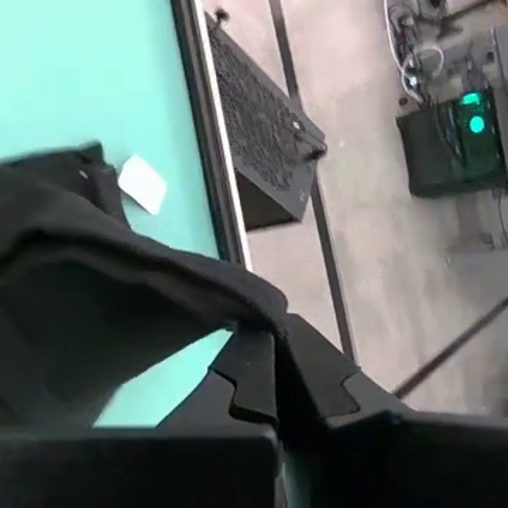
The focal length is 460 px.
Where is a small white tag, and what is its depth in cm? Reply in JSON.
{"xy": [140, 182], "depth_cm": 41.7}
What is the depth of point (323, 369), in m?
0.076
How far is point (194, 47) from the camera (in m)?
0.458
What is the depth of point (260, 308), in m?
0.102
